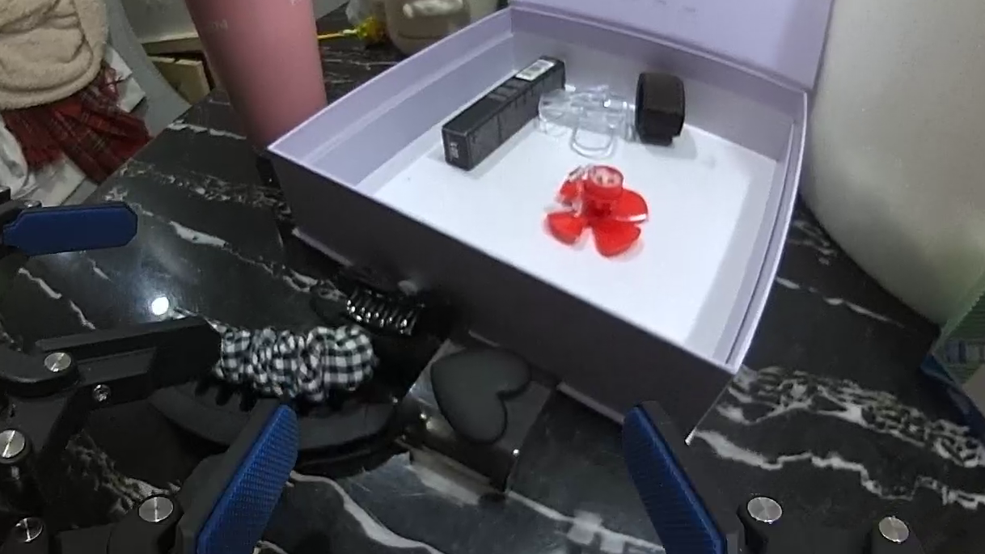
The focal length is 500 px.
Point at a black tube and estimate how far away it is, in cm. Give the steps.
Position in the image: (500, 109)
Edges: (488, 91), (519, 130)
Size in pixels = √((519 − 488)² + (130 − 91)²) = 50 px
Actual size ≈ 3.1 cm
Depth = focal length × actual size ÷ size in pixels = 500 × 3.1 ÷ 50 = 31.0 cm
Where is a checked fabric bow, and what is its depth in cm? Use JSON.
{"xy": [302, 356], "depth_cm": 17.3}
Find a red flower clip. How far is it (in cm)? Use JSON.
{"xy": [597, 210], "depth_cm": 24.1}
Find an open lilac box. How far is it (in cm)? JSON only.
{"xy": [488, 315], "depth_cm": 19.4}
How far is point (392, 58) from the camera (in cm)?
41.5
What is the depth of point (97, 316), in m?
0.24
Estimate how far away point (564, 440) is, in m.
0.18
